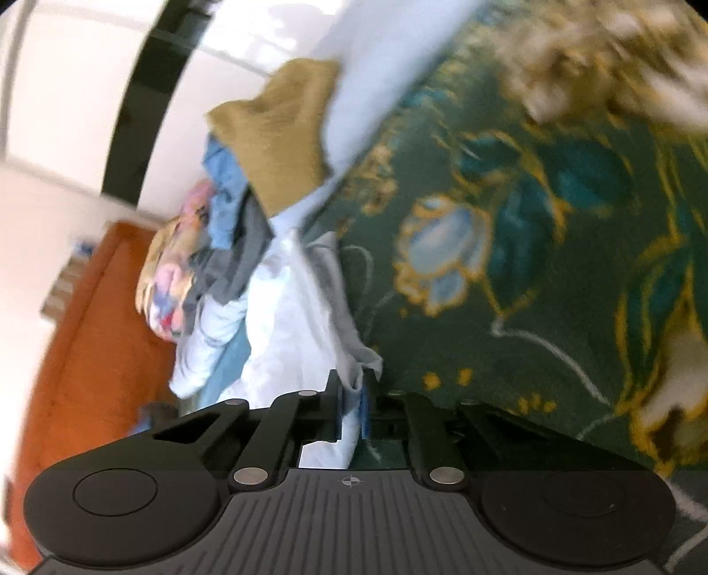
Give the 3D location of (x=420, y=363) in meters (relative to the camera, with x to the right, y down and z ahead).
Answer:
(0.034, 0.030, 0.157)

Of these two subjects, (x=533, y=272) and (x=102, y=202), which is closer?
(x=533, y=272)

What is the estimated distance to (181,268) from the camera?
1.02 m

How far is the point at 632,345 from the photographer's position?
7.3 centimetres

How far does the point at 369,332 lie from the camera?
0.20m

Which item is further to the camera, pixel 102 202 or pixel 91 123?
pixel 102 202

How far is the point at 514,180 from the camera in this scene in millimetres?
138

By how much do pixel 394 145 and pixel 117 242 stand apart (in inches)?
67.16

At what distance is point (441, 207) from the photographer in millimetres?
183

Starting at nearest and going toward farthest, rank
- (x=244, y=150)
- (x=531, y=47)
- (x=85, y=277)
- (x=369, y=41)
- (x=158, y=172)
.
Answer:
(x=531, y=47), (x=369, y=41), (x=244, y=150), (x=85, y=277), (x=158, y=172)

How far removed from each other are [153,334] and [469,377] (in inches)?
55.88

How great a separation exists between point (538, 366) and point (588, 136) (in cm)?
10.1

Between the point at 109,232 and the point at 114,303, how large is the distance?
51.2 cm

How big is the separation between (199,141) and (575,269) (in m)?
1.85

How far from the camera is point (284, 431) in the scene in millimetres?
74

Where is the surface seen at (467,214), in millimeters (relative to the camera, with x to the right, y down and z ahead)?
(61, -46, 162)

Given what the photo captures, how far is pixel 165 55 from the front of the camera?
1086 millimetres

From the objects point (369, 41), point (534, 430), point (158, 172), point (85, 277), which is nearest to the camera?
point (534, 430)

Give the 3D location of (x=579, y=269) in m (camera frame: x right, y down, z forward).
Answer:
(0.082, -0.012, 0.098)

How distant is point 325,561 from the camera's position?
0.126ft

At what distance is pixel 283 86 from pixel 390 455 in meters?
0.42

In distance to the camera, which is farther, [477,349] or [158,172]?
[158,172]

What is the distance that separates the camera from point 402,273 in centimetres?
19.7
